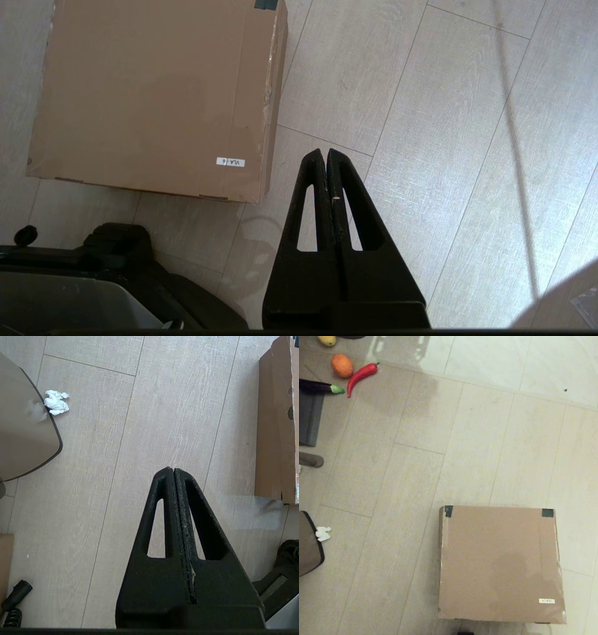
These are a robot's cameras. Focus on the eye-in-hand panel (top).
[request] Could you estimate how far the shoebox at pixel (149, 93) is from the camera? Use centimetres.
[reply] 45.4 cm.
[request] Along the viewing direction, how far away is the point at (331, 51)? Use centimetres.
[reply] 61.4 cm.
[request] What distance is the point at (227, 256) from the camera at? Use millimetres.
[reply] 642 mm.
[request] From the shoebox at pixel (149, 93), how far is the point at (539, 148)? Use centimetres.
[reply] 76.7 cm.
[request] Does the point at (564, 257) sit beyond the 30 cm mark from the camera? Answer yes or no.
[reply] Yes.
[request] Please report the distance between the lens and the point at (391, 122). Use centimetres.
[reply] 63.2 cm.
